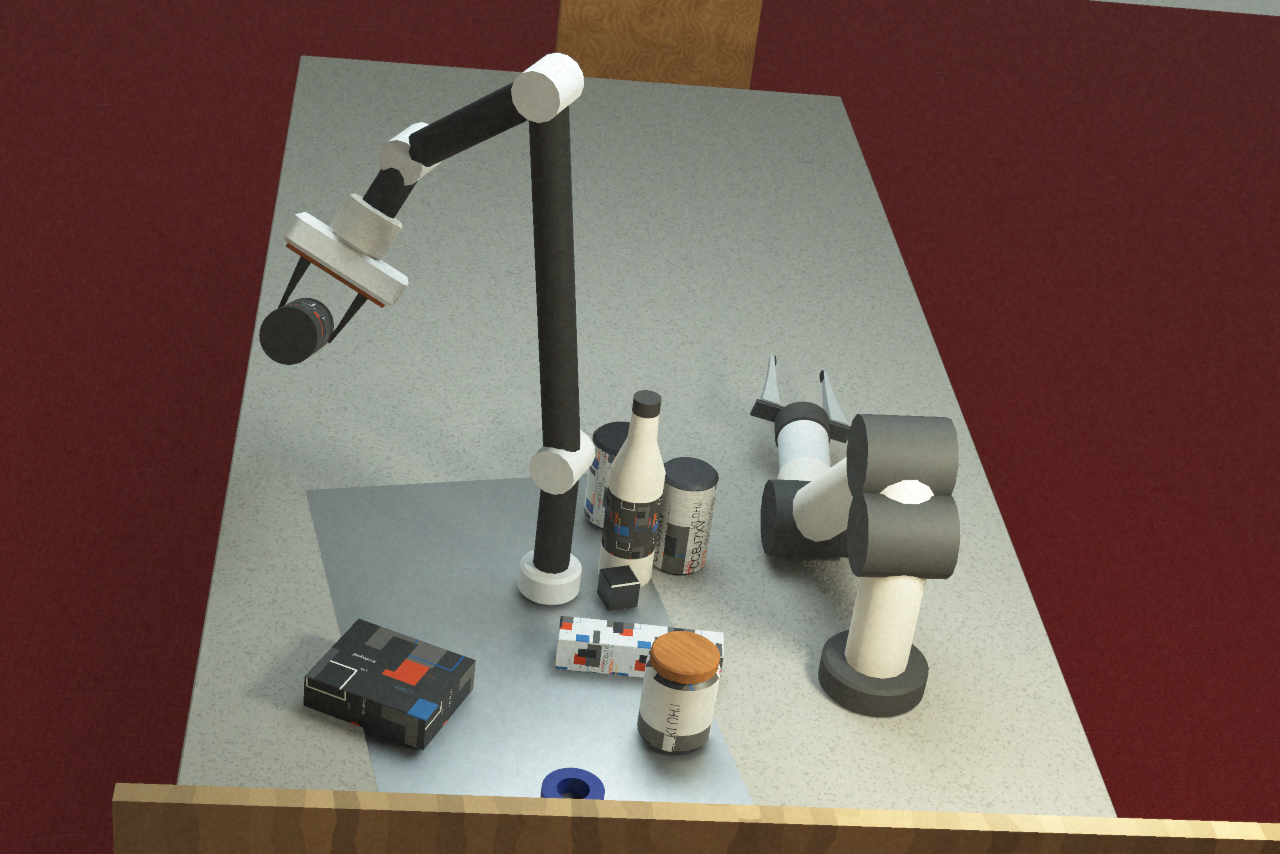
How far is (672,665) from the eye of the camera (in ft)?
6.713

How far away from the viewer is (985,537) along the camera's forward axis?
8.176ft

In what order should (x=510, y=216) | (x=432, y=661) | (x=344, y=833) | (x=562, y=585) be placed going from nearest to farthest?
(x=344, y=833) → (x=432, y=661) → (x=562, y=585) → (x=510, y=216)

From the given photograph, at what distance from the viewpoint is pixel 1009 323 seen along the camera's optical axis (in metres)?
4.706

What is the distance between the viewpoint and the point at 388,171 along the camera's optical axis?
2236 mm

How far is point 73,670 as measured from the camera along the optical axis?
3.333 m

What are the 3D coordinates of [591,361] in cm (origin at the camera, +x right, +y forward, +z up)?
(-6.4, 274.3, 8.6)

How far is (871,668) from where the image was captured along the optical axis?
2.175m

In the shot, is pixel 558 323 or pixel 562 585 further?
pixel 562 585

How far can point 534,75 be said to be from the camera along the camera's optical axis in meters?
1.987

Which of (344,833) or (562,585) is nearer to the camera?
(344,833)

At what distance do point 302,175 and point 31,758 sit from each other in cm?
96.8

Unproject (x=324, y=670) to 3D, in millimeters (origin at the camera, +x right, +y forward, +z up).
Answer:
(-314, 2083, -243)

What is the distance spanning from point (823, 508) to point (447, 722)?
18.75 inches

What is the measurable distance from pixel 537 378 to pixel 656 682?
28.49 inches

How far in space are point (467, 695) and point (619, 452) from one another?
0.318 metres

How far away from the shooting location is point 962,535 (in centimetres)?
249.0
